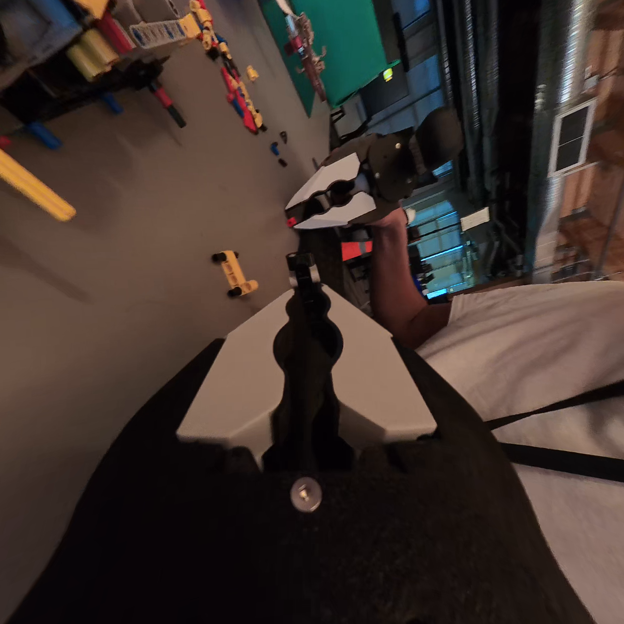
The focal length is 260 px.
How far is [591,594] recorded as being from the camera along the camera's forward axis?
0.170 meters

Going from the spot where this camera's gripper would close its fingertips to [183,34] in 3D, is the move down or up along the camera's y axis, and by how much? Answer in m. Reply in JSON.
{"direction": "up", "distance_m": 0.131}

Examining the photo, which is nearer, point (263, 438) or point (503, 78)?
point (263, 438)

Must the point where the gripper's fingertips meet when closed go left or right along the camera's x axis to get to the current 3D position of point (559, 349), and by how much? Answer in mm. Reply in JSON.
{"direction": "right", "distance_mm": 267}

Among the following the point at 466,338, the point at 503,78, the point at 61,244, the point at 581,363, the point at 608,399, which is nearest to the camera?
the point at 61,244

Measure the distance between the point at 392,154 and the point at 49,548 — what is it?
382mm

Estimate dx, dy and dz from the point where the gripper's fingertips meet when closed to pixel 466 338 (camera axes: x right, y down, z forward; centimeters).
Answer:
(20.1, 4.9, 18.8)

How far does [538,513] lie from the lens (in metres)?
0.206

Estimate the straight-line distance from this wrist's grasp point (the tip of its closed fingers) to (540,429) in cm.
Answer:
26.0

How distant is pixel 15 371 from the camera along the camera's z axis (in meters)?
0.077

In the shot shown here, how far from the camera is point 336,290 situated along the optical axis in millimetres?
329

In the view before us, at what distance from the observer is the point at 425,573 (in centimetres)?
4.1

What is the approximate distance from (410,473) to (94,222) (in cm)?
14.3

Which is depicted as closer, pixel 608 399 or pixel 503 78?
pixel 608 399

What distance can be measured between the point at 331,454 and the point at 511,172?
245.37 inches

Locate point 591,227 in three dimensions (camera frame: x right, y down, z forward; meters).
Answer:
(4.068, -1.221, 3.804)

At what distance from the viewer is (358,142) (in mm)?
300

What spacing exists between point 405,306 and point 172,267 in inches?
15.30

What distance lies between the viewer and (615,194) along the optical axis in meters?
3.333

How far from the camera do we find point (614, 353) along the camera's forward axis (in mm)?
257

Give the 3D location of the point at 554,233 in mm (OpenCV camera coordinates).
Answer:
(3575, -1155, 3852)

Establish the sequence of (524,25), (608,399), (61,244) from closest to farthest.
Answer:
(61,244), (608,399), (524,25)

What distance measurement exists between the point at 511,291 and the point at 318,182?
322mm

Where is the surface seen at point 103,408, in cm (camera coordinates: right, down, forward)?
(-7.4, 3.4, 9.3)

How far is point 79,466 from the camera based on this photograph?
83 mm

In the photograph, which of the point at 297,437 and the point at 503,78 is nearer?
the point at 297,437

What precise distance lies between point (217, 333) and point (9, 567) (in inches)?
4.09
